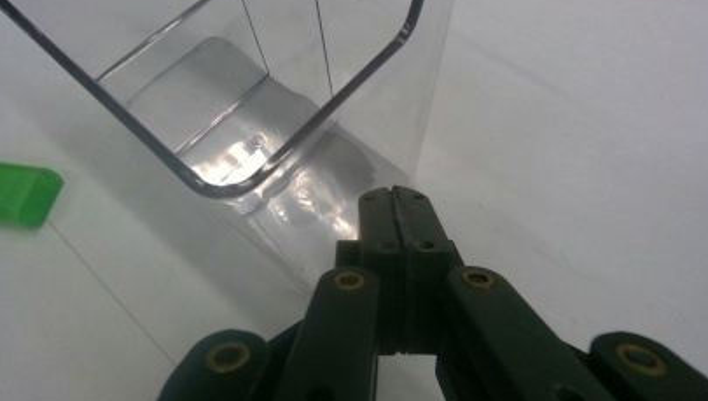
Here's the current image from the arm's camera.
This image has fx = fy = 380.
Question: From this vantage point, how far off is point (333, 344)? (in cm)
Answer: 5.6 centimeters.

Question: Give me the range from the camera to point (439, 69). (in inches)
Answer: 6.8 inches.

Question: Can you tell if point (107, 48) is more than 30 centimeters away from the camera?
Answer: No.

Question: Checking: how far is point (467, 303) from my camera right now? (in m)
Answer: 0.064 meters.

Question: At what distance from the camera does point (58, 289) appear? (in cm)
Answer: 14.1 centimeters.

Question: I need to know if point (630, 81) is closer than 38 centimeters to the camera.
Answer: Yes.

